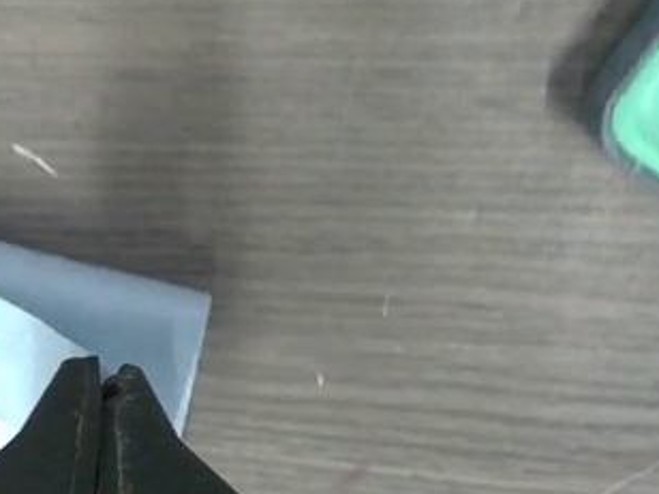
Operator: From the viewpoint of this shot, is the point at (458, 142) under 30 cm away? Return a boolean.
Robot: true
Operator: what is distance of the point at (7, 364) to the camera
No need to be exact.
Robot: 16 cm
Operator: What's the z-distance of the point at (41, 345) from the camera? No need to be exact.
Robot: 16 cm
Operator: Distance from camera to the point at (653, 477): does it exceed 13 cm? Return a boolean.
Robot: true
Operator: So how far is the point at (478, 127) from the point at (653, 477)? No need to be exact.
Robot: 8 cm
Operator: What is the distance between the point at (527, 208) and the point at (41, 345), measured point to point? No need to be exact.
Robot: 9 cm
Operator: Find the distance between the point at (431, 300) and the point at (7, 364). No need to be exact.
Robot: 8 cm
